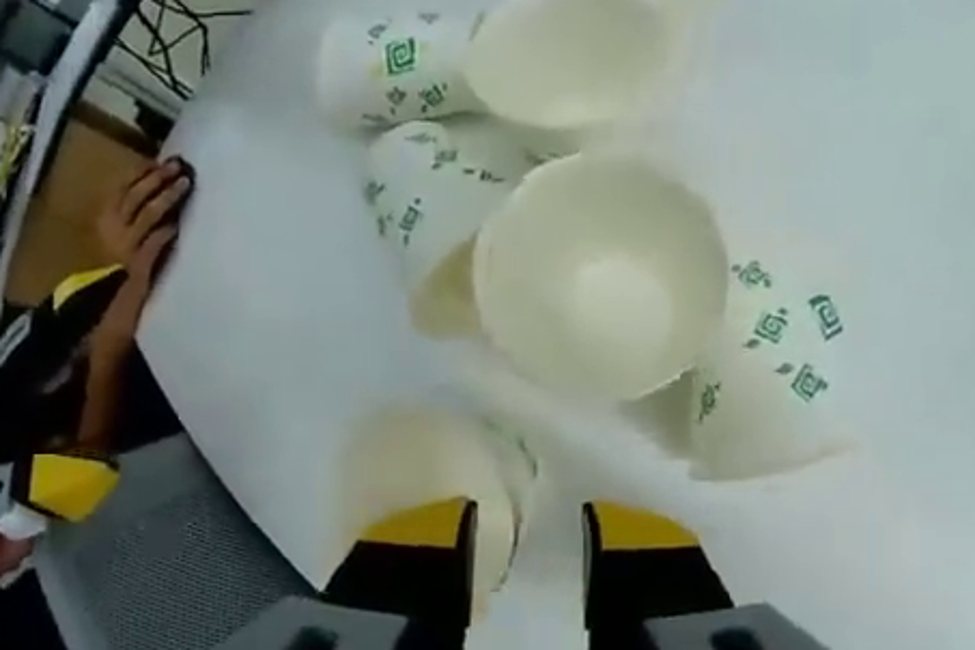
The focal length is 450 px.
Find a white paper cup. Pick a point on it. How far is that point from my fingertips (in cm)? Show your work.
Where the fingertips would meet: at (564, 468), depth ≈ 12.8 cm
White paper cup: at (601, 263), depth ≈ 14.1 cm
Ahead = object depth - fingertip depth = 14.1 - 12.8 = 1.3 cm
Right of the fingertips ≈ 1.2 cm
Down from the fingertips ≈ -6.2 cm
Total distance = sqrt(ahead^2 + right^2 + down^2) = sqrt(1.3^2 + 1.2^2 + (-6.2)^2) = 6.4 cm
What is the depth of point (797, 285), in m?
0.132
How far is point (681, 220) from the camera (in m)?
0.127
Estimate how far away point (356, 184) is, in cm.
25.6
